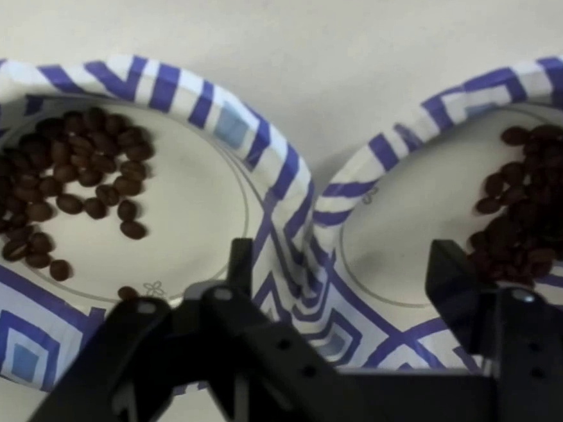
- range to the spot at pixel x=81, y=147 (mm): 171
- viewer distance to the spot at pixel x=483, y=390 (mm): 93
- the spot at pixel x=485, y=194–the spot at pixel x=452, y=214 distance (mm): 15
- distance from camera to the spot at pixel x=485, y=194 (mm): 196
